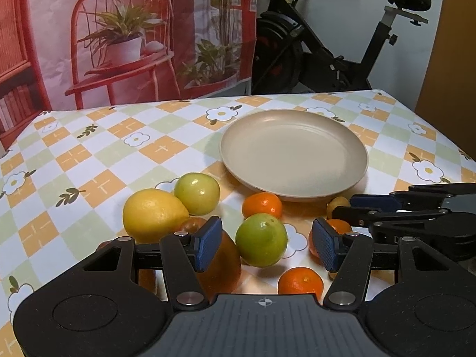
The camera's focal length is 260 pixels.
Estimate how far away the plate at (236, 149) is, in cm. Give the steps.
Real size ≈ 19.0 cm
Edge pixels: (220, 147), (368, 164)
Size in the image = sqrt((368 - 220)^2 + (164 - 147)^2) = 149 px
Depth = focal length * real size / size in the image = 260 * 19.0 / 149 = 33.2 cm
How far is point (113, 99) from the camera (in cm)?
78.9
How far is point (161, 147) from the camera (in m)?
0.360
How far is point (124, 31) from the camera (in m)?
0.699
